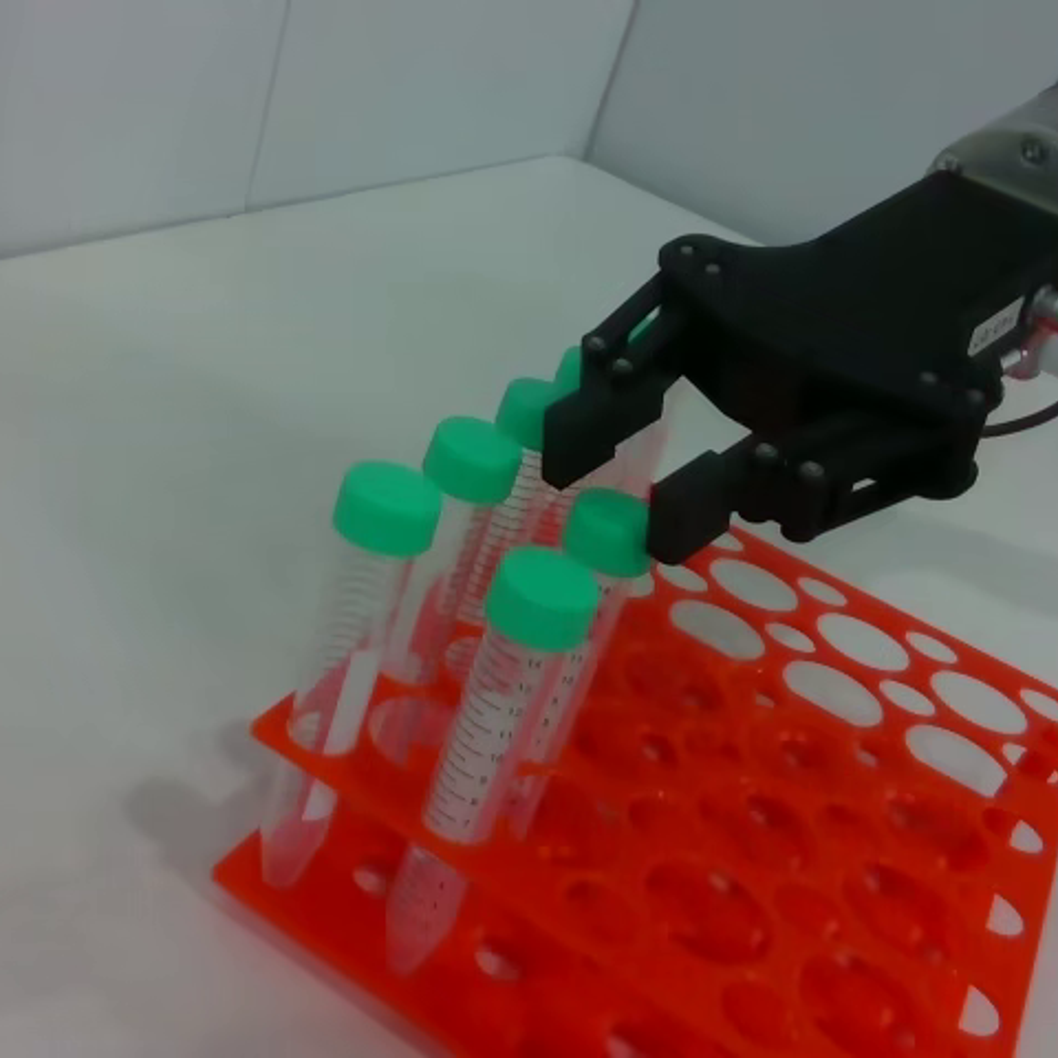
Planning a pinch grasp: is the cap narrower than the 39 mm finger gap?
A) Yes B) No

A) Yes

